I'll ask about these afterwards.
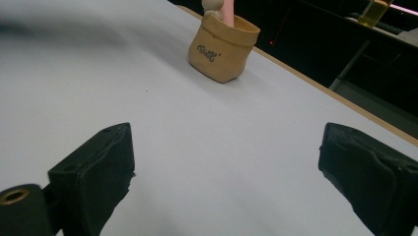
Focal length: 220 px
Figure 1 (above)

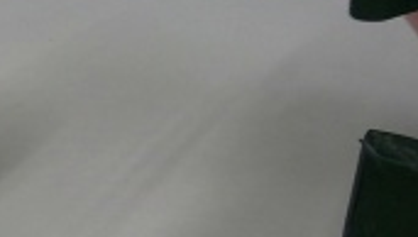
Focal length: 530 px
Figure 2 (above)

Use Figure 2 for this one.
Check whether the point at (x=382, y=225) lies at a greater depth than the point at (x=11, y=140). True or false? False.
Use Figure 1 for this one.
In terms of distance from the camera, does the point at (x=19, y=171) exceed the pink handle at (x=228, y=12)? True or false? False.
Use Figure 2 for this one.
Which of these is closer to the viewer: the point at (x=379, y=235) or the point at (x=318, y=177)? The point at (x=379, y=235).
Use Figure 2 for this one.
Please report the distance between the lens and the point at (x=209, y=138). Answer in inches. 12.1 in.
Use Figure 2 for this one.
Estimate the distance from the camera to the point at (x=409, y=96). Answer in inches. 15.5 in.
